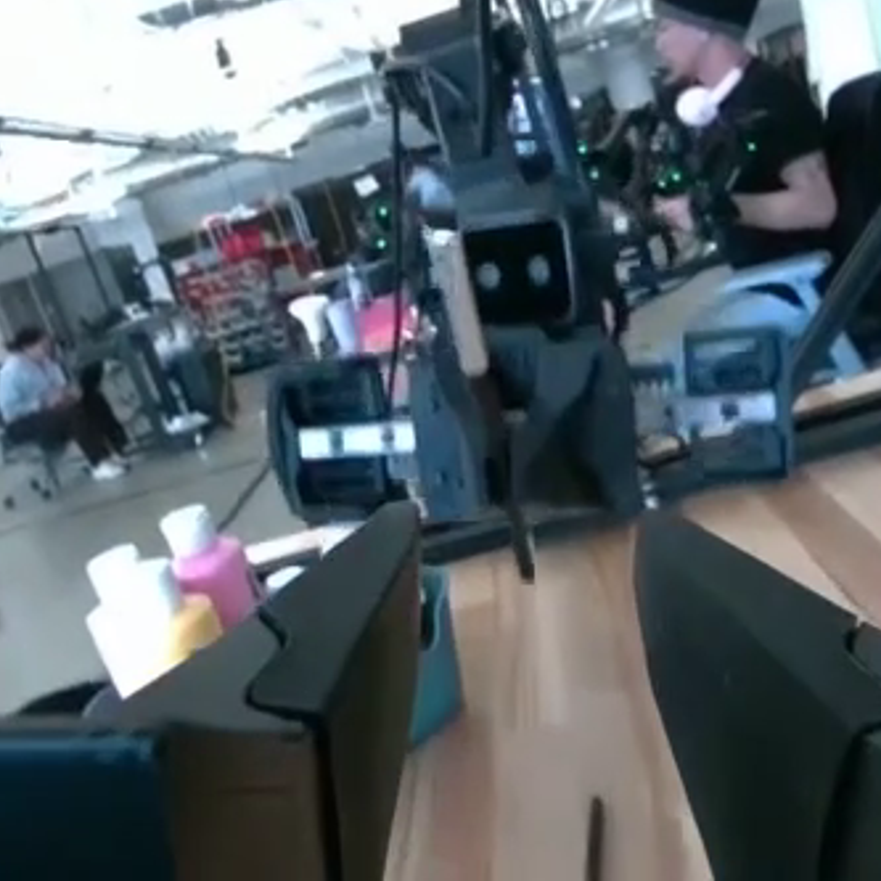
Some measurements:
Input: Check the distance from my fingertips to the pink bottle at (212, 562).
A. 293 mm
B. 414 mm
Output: B
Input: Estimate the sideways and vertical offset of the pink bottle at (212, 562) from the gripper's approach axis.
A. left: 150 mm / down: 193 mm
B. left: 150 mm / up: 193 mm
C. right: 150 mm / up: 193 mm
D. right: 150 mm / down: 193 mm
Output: A
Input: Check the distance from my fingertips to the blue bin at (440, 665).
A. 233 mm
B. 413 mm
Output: B
